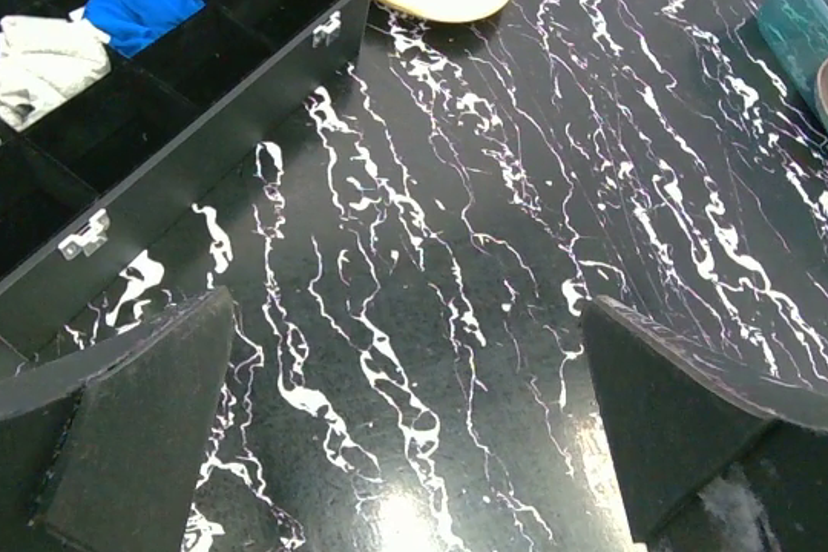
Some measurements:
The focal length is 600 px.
Q: Does forward motion of 100 mm put the gripper's fingertips on the near side of the point level with the white garment at (49, 59)?
(A) Yes
(B) No
A: (A)
Q: camera frame: the location of the white garment at (49, 59) relative to the cloth at (141, 3), as left/right, up/down, forward/back distances?
(A) left by 39 mm; up by 53 mm; back by 45 mm
(B) left by 39 mm; down by 53 mm; back by 45 mm
(C) right by 39 mm; down by 53 mm; back by 45 mm
(D) right by 39 mm; up by 53 mm; back by 45 mm
A: (B)
Q: Estimate from the photo: is the black box at (36, 227) more than 740 mm from the gripper's fingertips in a straight line?
(A) No
(B) Yes
A: (A)
